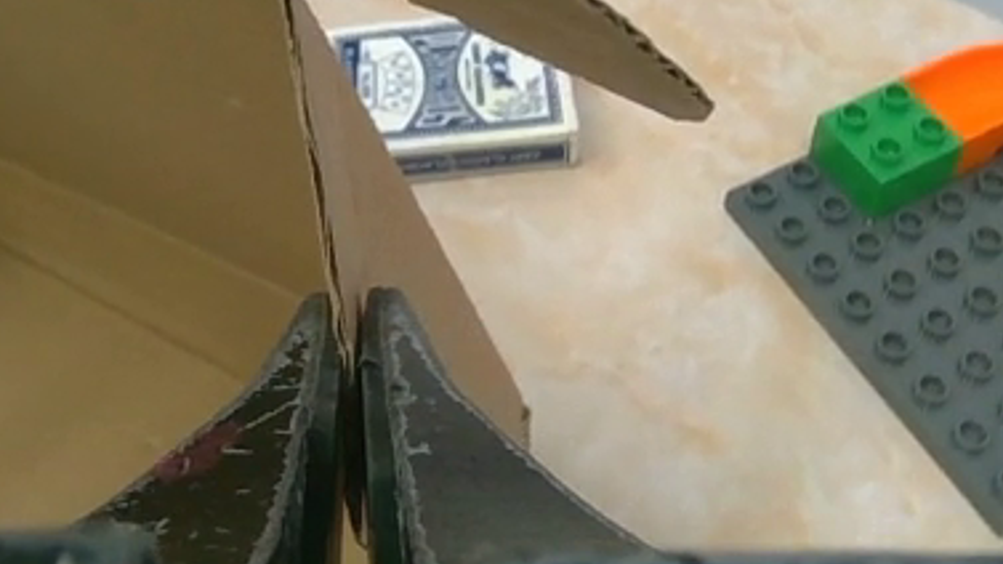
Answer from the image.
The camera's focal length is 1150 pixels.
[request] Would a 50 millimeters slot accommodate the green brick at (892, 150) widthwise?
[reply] Yes
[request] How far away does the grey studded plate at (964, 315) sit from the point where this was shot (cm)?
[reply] Somewhere near 34 centimeters.
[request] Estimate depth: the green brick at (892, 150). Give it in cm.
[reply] 36 centimeters from the camera.
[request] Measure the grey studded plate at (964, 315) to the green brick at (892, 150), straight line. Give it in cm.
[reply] 5 centimeters or so.
